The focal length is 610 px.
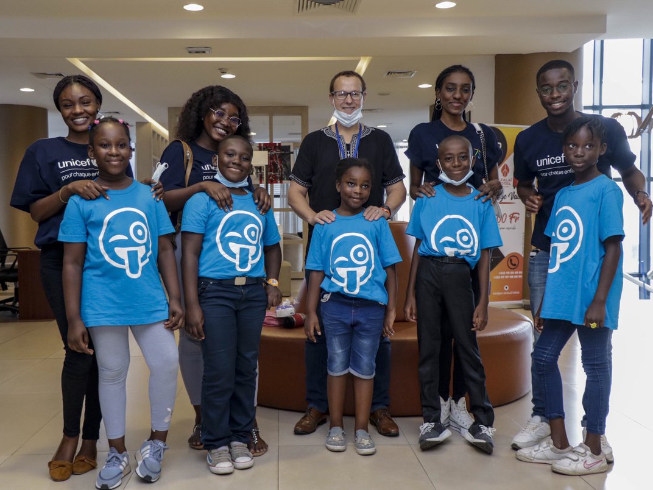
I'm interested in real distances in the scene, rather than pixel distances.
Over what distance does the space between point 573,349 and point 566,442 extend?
7.55 ft

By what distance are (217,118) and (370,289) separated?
0.93m

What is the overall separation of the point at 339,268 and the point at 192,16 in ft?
13.1

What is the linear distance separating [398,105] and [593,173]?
819 cm

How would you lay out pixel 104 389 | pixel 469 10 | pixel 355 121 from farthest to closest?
pixel 469 10, pixel 355 121, pixel 104 389

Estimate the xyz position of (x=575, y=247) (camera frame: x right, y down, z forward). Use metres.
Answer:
(0.94, 0.01, 2.30)

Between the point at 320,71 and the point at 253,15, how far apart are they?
2.23 meters

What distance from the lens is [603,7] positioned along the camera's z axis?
17.8ft

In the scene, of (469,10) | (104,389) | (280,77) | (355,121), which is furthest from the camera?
(280,77)

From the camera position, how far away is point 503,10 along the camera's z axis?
550cm

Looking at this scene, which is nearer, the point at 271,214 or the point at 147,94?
the point at 271,214

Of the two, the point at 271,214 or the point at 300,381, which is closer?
the point at 271,214

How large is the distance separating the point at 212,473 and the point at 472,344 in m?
1.16

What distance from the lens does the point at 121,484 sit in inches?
88.4

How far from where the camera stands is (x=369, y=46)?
6.15m

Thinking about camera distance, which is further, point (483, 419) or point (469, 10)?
point (469, 10)

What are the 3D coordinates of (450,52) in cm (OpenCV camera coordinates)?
(129, -201, 639)

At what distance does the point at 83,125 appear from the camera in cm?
229

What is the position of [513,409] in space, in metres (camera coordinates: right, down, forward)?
(0.97, 0.85, 3.17)

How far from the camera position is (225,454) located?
7.74 feet

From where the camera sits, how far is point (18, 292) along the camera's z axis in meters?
6.68

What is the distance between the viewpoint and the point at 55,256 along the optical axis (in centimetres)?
227

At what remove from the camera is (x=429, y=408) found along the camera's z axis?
2.59m
